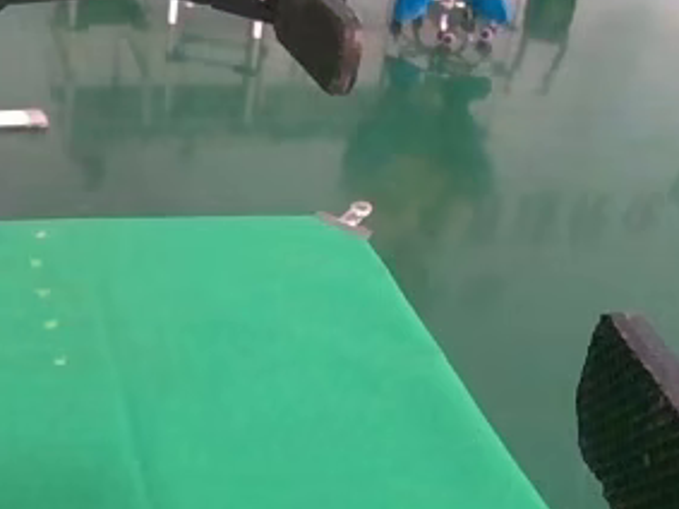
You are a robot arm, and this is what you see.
Pixel (361, 260) sits 1.30 meters from the camera.
The distance from the camera to pixel (531, 116) comes out to 4.00 meters.
The camera sees pixel (269, 90) at a depth of 4.10 meters.
Relative to the camera, pixel (111, 44) sits at a depth of 4.44 meters.
From the look of it, pixel (49, 178) is 3.40 meters from the camera.
Pixel (531, 116) and pixel (361, 260) sit about 2.83 meters from each other.
